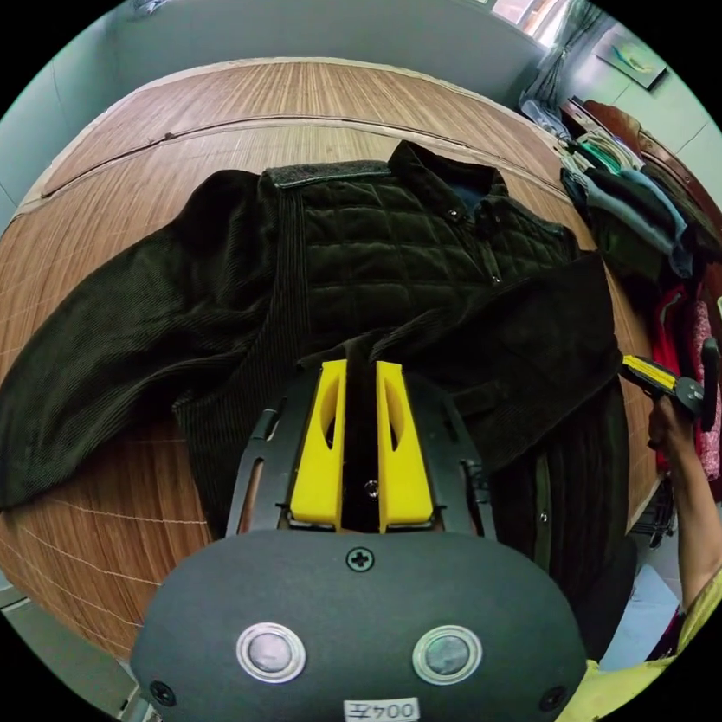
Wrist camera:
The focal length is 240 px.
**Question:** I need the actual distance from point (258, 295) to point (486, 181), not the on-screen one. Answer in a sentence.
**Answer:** The distance from point (258, 295) to point (486, 181) is 39.8 centimetres.

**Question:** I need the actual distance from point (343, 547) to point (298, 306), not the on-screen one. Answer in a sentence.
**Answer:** The distance from point (343, 547) to point (298, 306) is 18.8 centimetres.

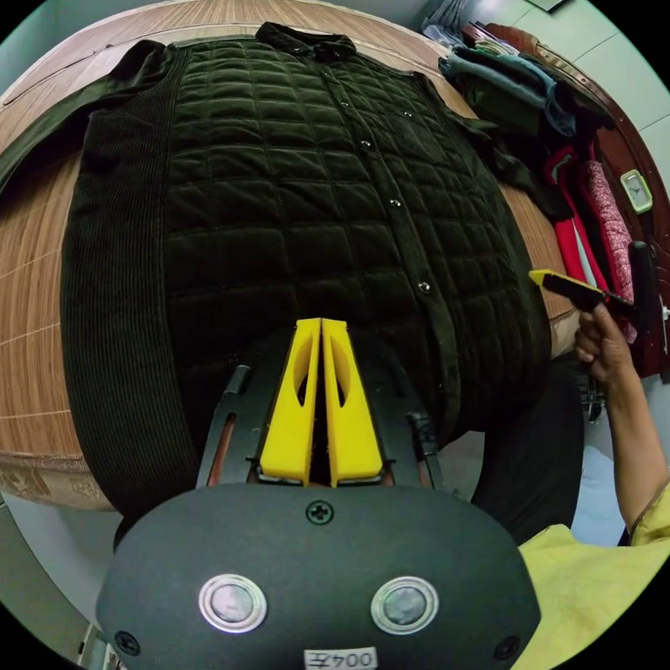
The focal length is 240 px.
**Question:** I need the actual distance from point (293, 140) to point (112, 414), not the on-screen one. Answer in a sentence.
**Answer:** The distance from point (293, 140) to point (112, 414) is 29.8 centimetres.

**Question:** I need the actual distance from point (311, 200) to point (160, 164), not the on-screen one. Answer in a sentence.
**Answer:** The distance from point (311, 200) to point (160, 164) is 15.1 centimetres.

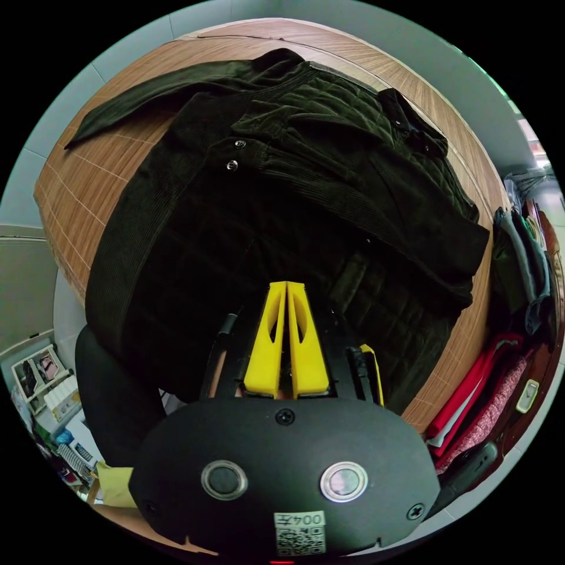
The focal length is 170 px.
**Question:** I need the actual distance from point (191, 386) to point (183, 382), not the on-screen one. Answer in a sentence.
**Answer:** The distance from point (191, 386) to point (183, 382) is 1.3 centimetres.

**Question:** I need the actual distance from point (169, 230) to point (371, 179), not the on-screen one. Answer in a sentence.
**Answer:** The distance from point (169, 230) to point (371, 179) is 26.7 centimetres.

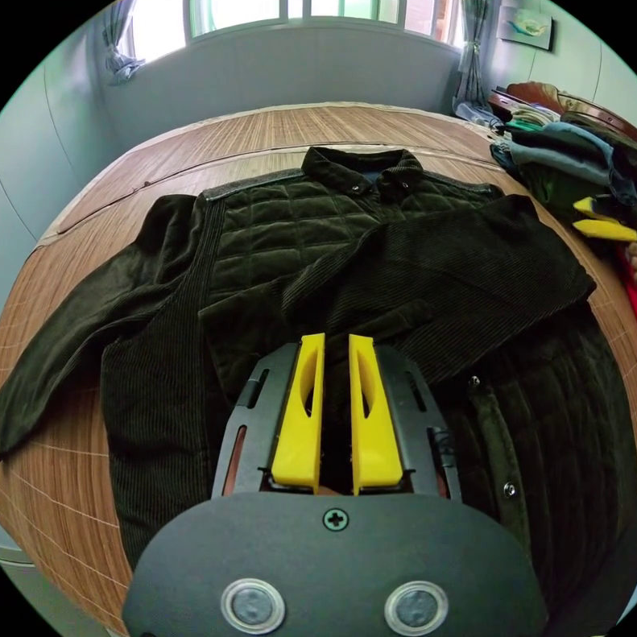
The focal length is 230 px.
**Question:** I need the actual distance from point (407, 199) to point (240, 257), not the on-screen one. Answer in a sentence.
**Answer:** The distance from point (407, 199) to point (240, 257) is 25.4 centimetres.

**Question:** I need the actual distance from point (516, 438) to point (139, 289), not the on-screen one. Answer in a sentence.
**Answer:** The distance from point (516, 438) to point (139, 289) is 40.8 centimetres.

